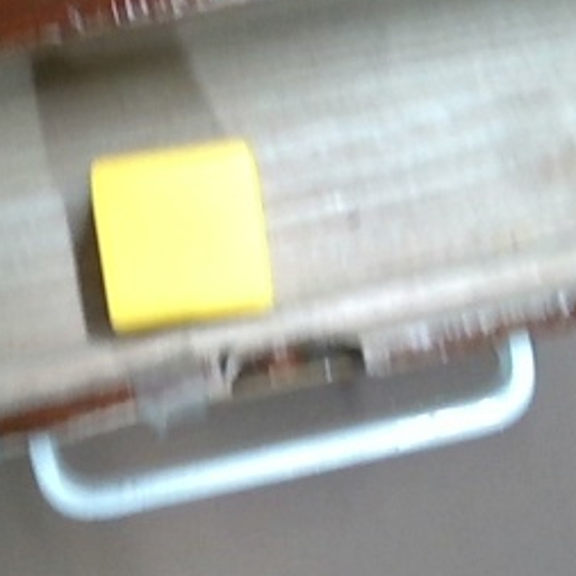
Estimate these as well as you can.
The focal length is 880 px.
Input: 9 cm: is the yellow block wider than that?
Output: no
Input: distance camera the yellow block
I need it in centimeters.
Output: Maybe 26.6 cm.
